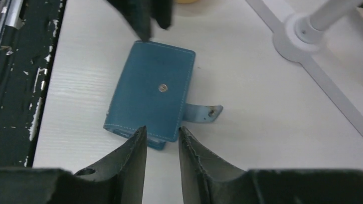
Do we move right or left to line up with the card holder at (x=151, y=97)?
left

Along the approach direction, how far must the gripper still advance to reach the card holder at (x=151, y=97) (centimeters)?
6.8

